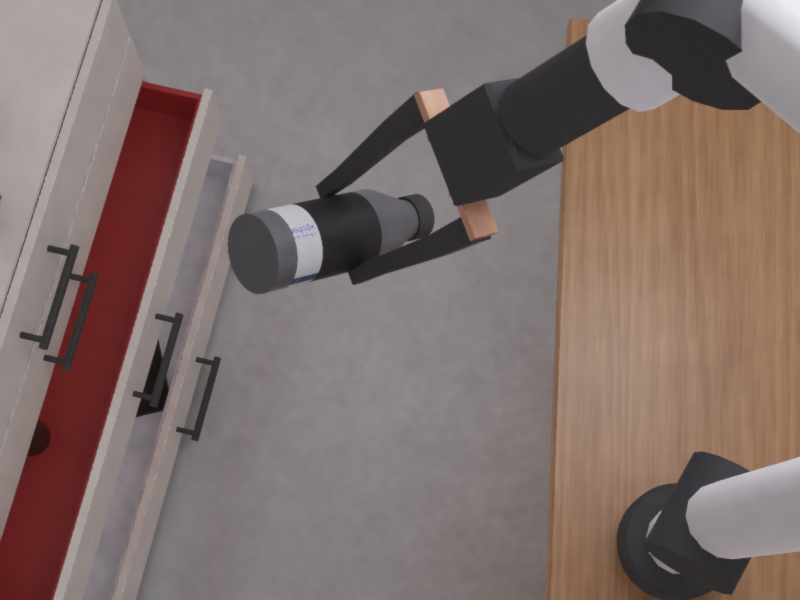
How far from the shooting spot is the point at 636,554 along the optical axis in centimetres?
117.1

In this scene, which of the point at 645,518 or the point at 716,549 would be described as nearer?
the point at 716,549

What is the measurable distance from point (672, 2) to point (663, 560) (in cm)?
54.8

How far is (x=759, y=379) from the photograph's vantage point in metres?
1.25

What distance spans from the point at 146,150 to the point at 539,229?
2.058ft

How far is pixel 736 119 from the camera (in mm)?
1311

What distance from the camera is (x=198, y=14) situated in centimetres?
233.7

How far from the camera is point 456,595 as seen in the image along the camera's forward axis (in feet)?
6.86

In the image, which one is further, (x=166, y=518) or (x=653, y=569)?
(x=166, y=518)

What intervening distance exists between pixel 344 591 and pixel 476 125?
1418 mm

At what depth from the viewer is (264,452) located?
2.15 meters

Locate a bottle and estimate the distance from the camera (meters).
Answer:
(322, 237), 0.872 meters

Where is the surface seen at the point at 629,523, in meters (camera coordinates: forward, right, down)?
(1.178, 0.189, 0.184)

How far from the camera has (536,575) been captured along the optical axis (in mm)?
2099

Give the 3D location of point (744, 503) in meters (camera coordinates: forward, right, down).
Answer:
(0.899, 0.217, 0.128)

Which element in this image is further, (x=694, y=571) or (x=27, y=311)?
(x=27, y=311)

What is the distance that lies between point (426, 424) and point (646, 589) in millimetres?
997

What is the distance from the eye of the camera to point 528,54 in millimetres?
2320
